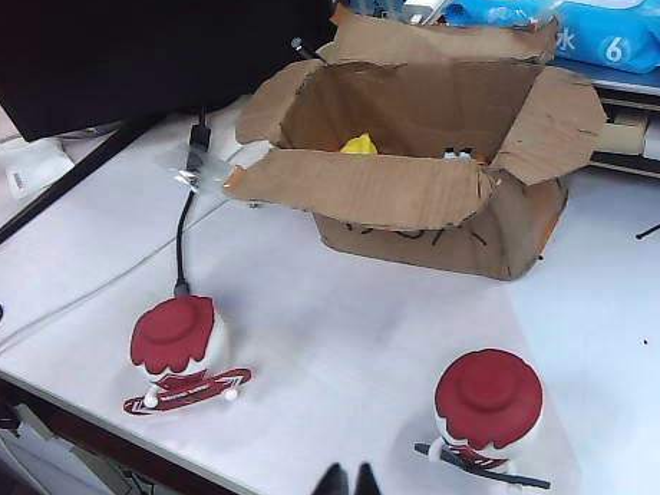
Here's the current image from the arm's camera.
Q1. Considering only width, is the box at (x=428, y=91) too wide to pass between fingers opened to 10 centimetres?
[a] No
[b] Yes
A1. [b]

Q2. If someone slid the box at (x=428, y=91) over to the wipes pack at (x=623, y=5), would it travel up or down in the frame?
[a] up
[b] down
A2. [a]

Q3. To place the box at (x=428, y=91) at the wipes pack, which direction across the image would it travel, left or right?
[a] right
[b] left
A3. [a]

